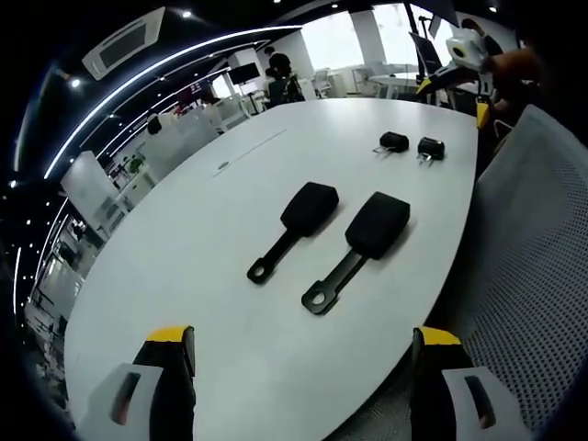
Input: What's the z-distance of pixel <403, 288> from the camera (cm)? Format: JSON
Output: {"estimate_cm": 16.8}
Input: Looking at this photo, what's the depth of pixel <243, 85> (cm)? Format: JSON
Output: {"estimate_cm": 282.1}
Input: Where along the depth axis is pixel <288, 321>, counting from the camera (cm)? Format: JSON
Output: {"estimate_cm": 18.2}
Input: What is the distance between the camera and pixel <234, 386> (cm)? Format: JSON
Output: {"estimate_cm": 14.5}
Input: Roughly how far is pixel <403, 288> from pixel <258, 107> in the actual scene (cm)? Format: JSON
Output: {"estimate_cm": 375.9}
